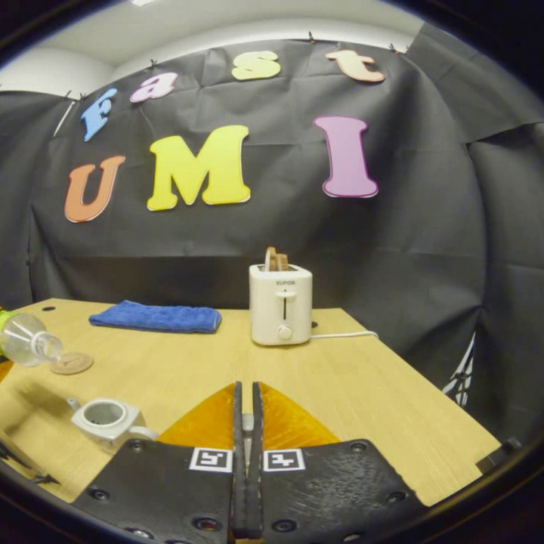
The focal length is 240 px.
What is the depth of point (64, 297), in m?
0.798
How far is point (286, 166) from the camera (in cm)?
61.8
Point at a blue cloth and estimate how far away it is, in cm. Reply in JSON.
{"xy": [137, 316], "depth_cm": 57.4}
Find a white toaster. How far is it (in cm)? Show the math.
Position in the image: (281, 289)
Opposite edges: (249, 304), (311, 304)
Span in the image = 311 − 249 = 62 px
Actual span ≈ 12.3 cm
Distance = focal length × actual span / span in the image = 240 × 12.3 / 62 = 47.6 cm
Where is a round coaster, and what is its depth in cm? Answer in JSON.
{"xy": [72, 363], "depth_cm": 31.4}
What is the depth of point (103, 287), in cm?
75.4
